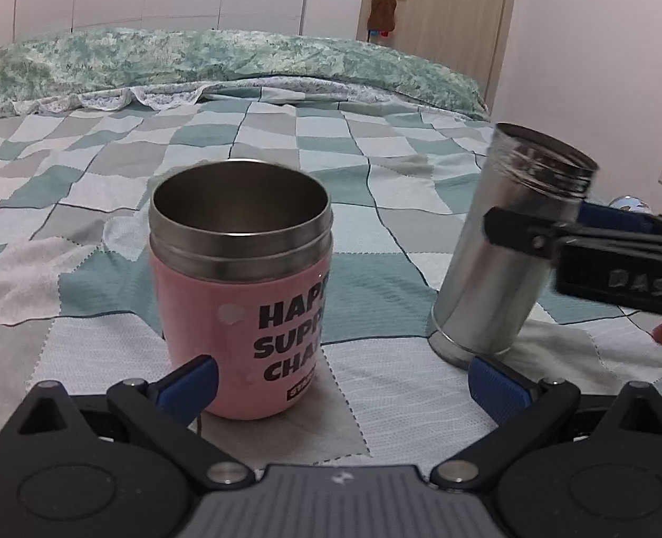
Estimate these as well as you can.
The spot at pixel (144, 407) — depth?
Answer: The spot at pixel (144, 407) sits about 0.082 meters away.
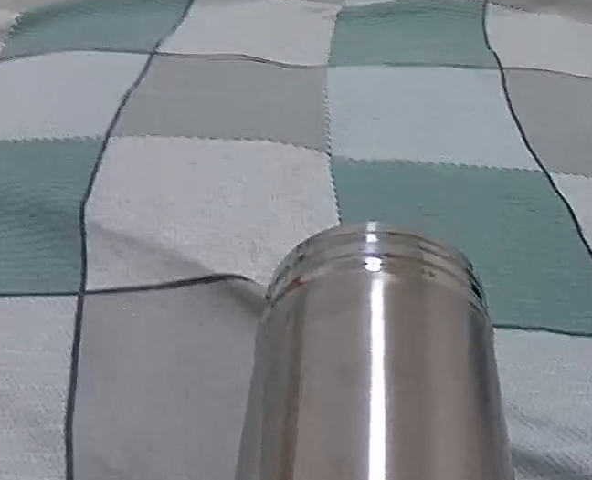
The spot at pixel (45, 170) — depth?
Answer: The spot at pixel (45, 170) sits about 0.274 meters away.
